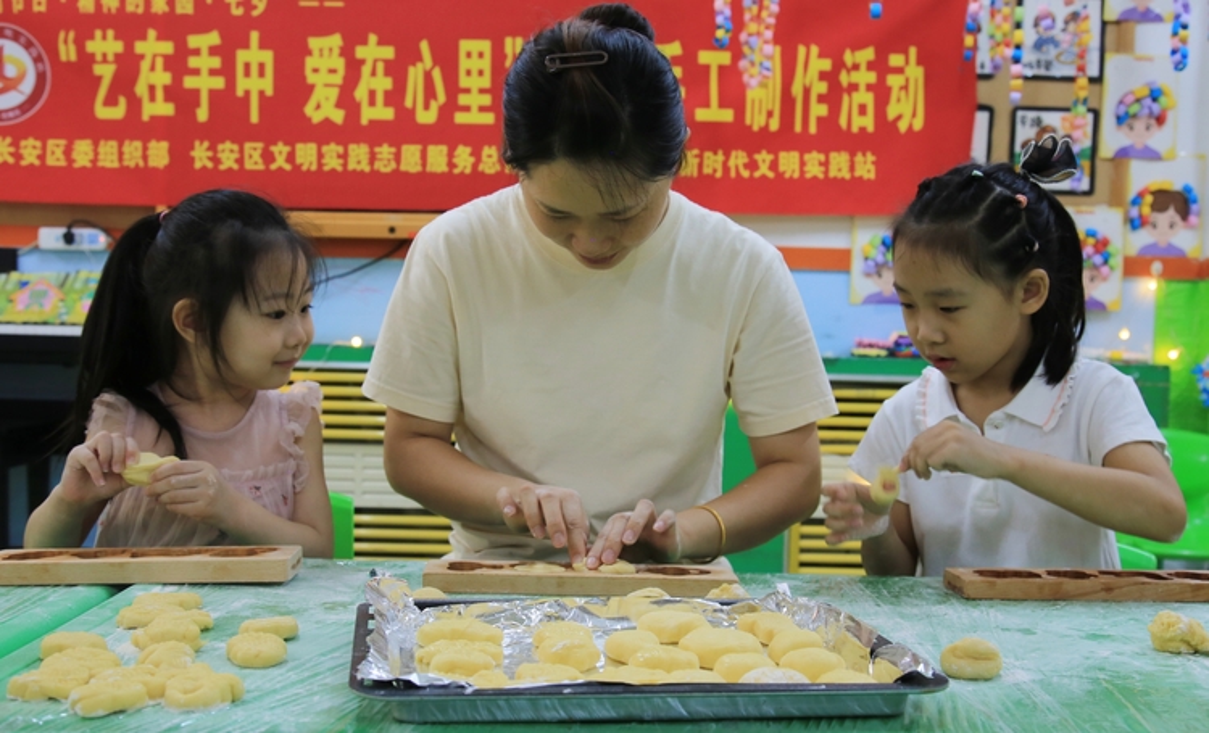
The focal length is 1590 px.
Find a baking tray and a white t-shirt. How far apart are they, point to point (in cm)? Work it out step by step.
Baking tray: pixel (629, 696), depth ≈ 104.1 cm
White t-shirt: pixel (597, 356), depth ≈ 161.6 cm
Offset in the image plane ≈ 22.8 cm
Depth offset = 161.6 - 104.1 = 57.5 cm
Distance = √(offset in the image plane² + depth offset²) = √(22.8² + 57.5²) = 61.9 cm
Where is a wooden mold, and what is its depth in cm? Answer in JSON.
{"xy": [569, 580], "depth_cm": 138.8}
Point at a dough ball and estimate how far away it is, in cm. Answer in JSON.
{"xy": [718, 643], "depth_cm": 115.7}
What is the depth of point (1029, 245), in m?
1.634
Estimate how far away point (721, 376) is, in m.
1.639
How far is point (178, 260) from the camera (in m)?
1.708
